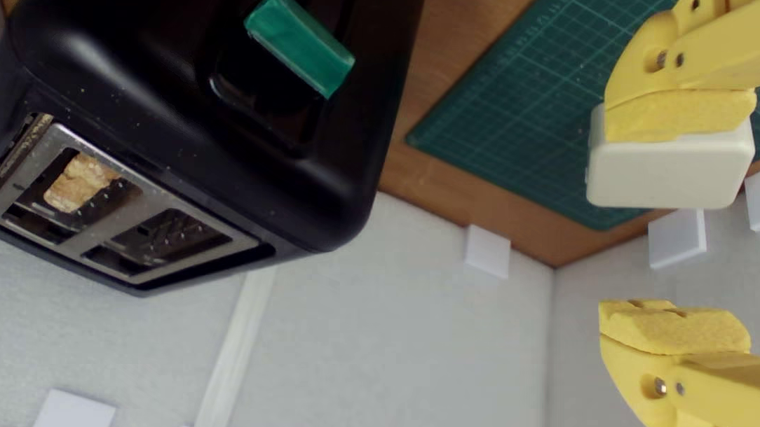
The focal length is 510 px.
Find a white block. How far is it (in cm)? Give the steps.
Pixel: (488, 246)
Edge pixels: (465, 242), (509, 261)
Size in the image = sqrt((509 - 465)^2 + (261 - 242)^2) = 48 px
True size ≈ 8.5 cm
Distance = focal length * true size / size in the image = 510 * 8.5 / 48 = 90.3 cm
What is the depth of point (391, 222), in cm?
84.5
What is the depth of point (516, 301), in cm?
87.2
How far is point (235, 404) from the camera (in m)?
0.667
